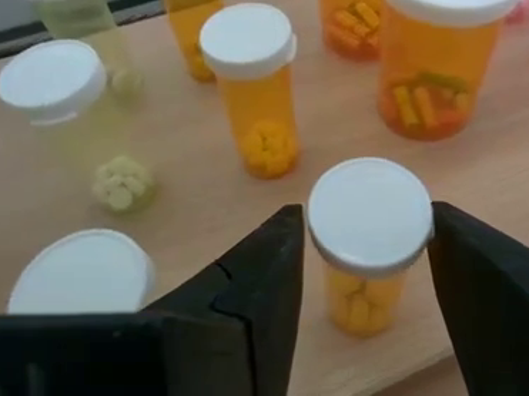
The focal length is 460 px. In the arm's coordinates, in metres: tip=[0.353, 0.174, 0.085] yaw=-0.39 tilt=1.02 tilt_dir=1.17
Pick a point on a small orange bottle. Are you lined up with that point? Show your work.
Small orange bottle: at (370, 238)
Spot straight below the gripper: (365, 224)
Gap right in the image ~ -0.001 m
Gap up in the image ~ -0.009 m
Image right, in the arm's axes = (cos(yaw), sin(yaw)) = (cos(-0.39), sin(-0.39)) = (0.925, -0.380)
Image up, in the arm's axes = (-sin(yaw), cos(yaw)) = (0.380, 0.925)
Move = gap right * image right + gap up * image up = -0.001 * (0.925, -0.380) + (-0.009) * (0.380, 0.925) = (-0.004, -0.008) m
New position = tip + move = (0.353, 0.174) + (-0.004, -0.008) = (0.349, 0.166) m
Distance to move = sqrt((-0.004)**2 + (-0.008)**2) = 0.009 m
Lined up (within 0.02 m)? 0.009 < 0.02, so yes
